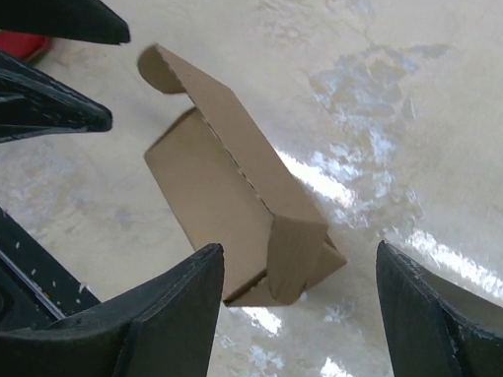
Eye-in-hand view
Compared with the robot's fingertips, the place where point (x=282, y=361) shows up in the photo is lower.
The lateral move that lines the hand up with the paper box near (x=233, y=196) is 3.6 centimetres left.
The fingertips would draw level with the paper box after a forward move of 5.7 centimetres.
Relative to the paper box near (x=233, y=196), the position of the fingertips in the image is lower.
